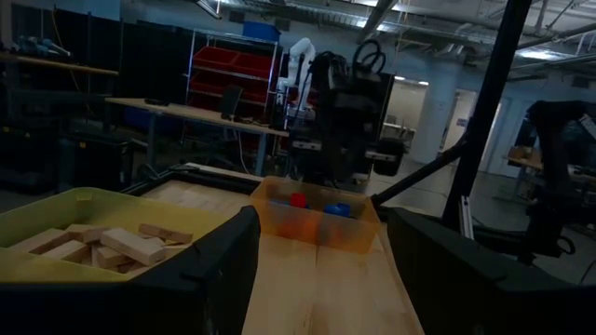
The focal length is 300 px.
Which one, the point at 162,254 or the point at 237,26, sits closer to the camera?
the point at 162,254

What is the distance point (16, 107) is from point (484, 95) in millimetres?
3709

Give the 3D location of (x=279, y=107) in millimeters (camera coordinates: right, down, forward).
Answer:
(-189, -590, 2828)

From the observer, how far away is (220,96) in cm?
390.1

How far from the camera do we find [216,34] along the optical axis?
3971 millimetres

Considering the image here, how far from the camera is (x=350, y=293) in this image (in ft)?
1.474

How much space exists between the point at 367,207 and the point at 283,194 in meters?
0.206

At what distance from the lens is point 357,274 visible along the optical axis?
19.87 inches

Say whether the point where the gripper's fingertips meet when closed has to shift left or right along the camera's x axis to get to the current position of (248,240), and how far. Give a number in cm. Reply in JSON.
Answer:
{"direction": "left", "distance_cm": 2.5}

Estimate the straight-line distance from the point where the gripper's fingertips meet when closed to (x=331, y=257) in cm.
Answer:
46.0

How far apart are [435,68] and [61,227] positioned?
531.4 centimetres

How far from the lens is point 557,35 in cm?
402.8

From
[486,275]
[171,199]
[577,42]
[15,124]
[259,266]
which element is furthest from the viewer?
[577,42]

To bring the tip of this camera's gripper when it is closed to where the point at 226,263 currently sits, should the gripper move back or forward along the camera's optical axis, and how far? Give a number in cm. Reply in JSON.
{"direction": "back", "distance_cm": 3.9}

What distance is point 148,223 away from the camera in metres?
0.475

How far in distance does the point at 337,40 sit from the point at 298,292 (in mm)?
4994

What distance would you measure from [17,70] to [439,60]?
529.5 cm

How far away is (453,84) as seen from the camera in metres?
4.782

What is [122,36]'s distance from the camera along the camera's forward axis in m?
3.625

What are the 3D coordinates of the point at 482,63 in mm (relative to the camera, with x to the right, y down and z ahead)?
(2891, -1687, 4718)

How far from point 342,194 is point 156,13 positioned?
4.606 meters

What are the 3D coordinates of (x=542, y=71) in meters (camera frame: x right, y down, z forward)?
(3.742, -1.531, 4.596)

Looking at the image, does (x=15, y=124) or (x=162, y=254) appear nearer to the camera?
(x=162, y=254)

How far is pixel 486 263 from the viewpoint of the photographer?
0.066 metres

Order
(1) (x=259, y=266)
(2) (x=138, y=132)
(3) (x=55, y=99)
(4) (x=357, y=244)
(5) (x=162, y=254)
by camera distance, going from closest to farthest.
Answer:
(5) (x=162, y=254) < (1) (x=259, y=266) < (4) (x=357, y=244) < (3) (x=55, y=99) < (2) (x=138, y=132)

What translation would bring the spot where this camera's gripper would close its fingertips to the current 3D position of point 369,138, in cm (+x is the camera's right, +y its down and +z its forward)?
(10.1, -7.1, 37.5)

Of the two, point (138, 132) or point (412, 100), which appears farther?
point (412, 100)
